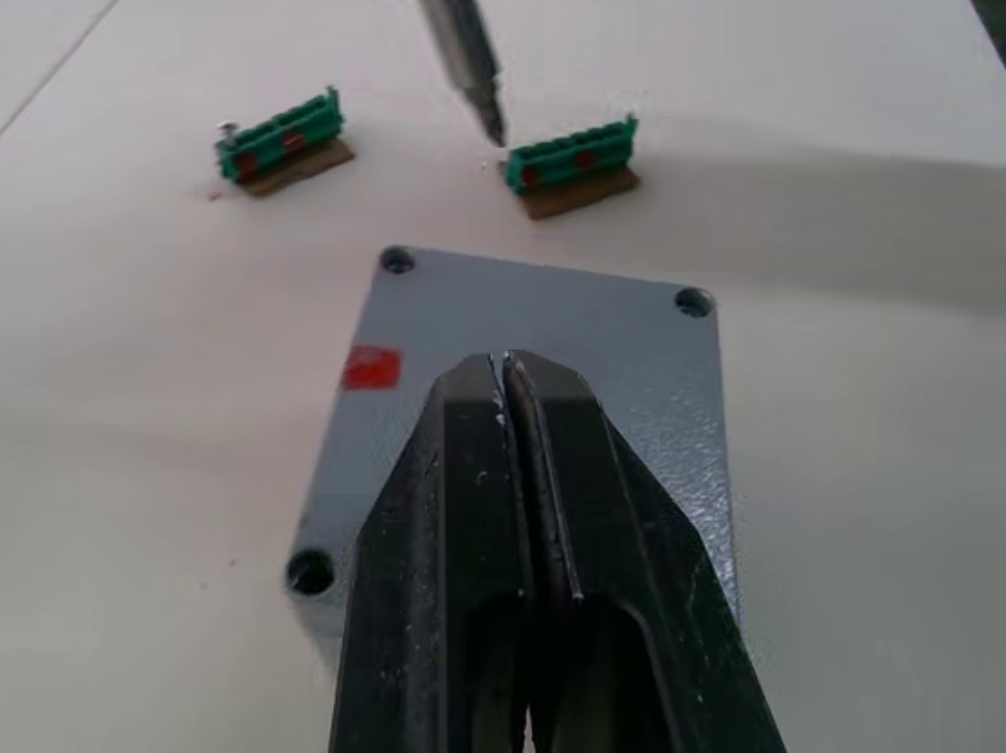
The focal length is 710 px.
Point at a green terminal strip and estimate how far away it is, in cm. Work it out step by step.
Position in the image: (251, 150)
Endpoints: (220, 166), (340, 108)
Size in the image = √((340 − 220)² + (166 − 108)²) = 133 px
Physical size ≈ 4.2 cm
Depth = focal length × physical size / size in the image = 710 × 4.2 / 133 = 22.4 cm
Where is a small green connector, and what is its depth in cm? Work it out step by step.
Position in the image: (559, 159)
Endpoints: (506, 175), (634, 138)
Size in the image = √((634 − 506)² + (175 − 138)²) = 133 px
Physical size ≈ 4.2 cm
Depth = focal length × physical size / size in the image = 710 × 4.2 / 133 = 22.4 cm
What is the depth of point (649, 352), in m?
0.125
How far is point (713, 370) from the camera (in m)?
0.125
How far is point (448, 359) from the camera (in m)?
0.119
